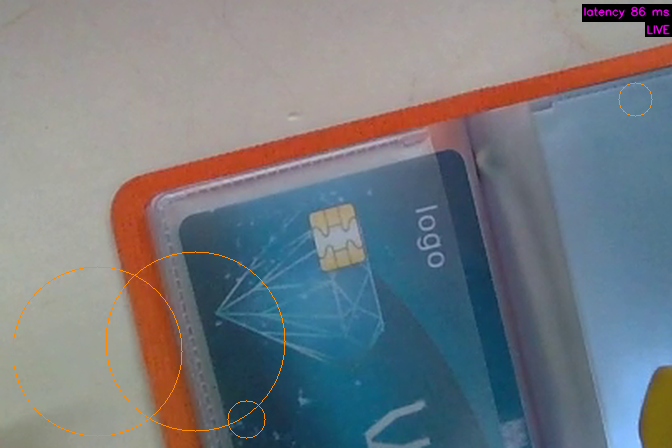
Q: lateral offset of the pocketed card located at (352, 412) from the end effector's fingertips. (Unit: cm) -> right by 0.7 centimeters
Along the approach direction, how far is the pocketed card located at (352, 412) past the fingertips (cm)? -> ~1.8 centimeters
